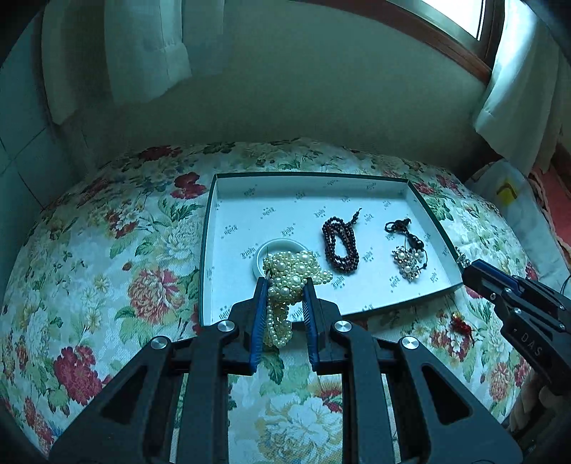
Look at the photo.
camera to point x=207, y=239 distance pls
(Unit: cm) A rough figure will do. ~23 centimetres
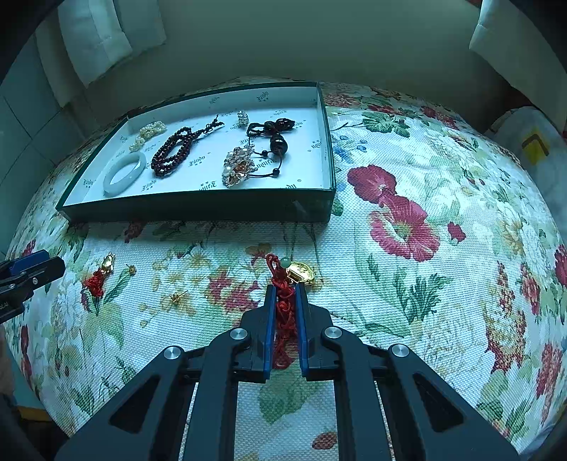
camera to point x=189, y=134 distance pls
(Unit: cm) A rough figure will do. ~22 centimetres
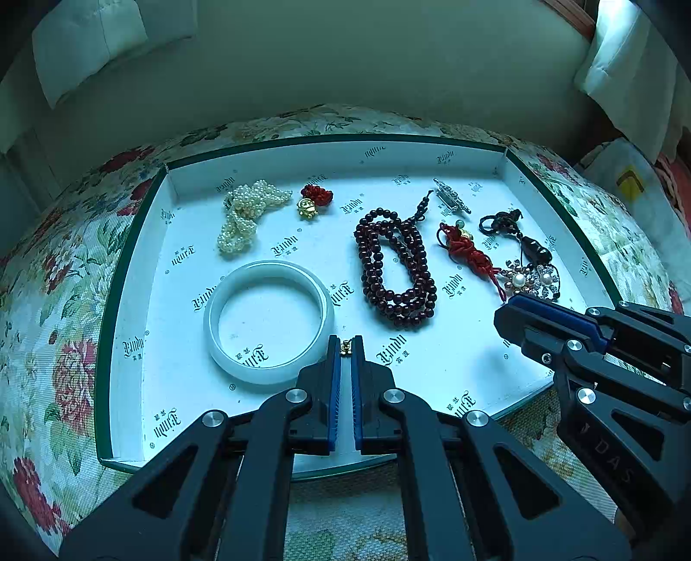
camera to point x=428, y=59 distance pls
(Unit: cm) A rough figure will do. ~32 centimetres
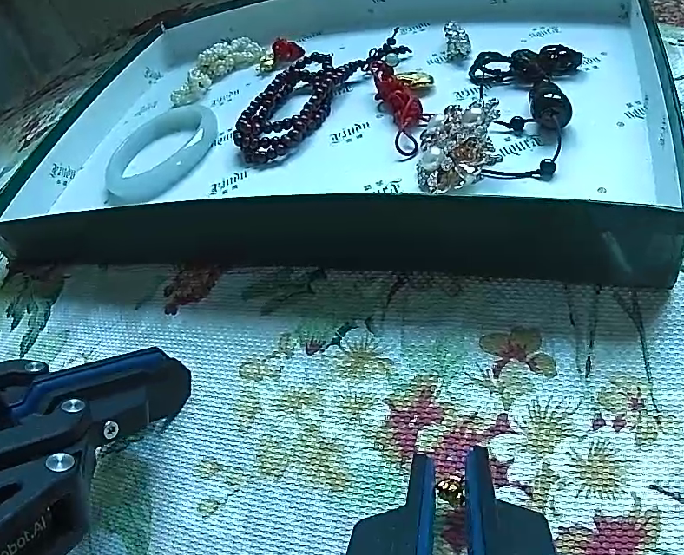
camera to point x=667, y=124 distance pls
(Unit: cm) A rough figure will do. ~16 centimetres
